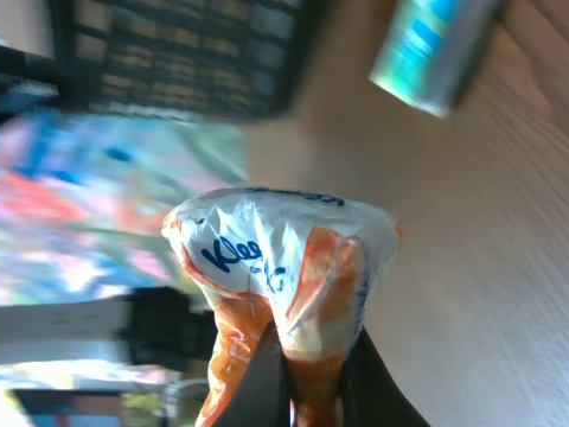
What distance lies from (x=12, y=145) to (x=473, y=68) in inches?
40.02

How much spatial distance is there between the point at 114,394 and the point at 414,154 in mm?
1560

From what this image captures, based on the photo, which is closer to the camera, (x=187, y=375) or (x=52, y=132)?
(x=187, y=375)

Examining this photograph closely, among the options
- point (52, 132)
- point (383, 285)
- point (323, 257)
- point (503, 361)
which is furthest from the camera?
point (52, 132)

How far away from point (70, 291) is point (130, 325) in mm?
1031

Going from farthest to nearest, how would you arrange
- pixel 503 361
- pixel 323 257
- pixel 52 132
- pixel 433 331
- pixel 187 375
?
pixel 52 132
pixel 187 375
pixel 433 331
pixel 503 361
pixel 323 257

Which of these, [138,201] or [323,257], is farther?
[138,201]

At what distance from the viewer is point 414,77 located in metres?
0.201

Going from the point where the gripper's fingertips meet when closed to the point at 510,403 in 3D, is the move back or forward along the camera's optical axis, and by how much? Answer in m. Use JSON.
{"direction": "forward", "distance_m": 0.063}

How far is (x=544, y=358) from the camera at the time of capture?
0.479 feet

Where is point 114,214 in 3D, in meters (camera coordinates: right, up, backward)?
(-0.473, -0.001, -1.097)

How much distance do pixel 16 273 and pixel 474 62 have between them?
139.6 cm

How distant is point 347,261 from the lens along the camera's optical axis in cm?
6.6

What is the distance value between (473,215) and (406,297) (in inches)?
2.79

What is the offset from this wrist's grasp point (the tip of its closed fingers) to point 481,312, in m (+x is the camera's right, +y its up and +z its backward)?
(0.089, -0.013, -0.083)

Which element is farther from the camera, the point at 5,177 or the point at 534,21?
the point at 5,177

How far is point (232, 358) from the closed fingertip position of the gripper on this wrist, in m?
0.018

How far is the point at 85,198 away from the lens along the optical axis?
1.046 meters

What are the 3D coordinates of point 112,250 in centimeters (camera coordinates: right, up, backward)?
(-52.7, -11.4, -120.5)

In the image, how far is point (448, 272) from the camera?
20.2cm

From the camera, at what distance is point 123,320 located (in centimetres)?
44.9

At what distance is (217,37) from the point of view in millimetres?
419

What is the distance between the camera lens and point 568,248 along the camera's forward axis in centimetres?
14.2

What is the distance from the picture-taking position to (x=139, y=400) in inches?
60.73

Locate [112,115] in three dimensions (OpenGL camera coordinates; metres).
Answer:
(-0.203, 0.116, -0.462)

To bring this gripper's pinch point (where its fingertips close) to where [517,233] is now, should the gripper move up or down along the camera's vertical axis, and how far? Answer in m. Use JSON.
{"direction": "up", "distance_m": 0.026}

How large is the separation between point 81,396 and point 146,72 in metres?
1.407
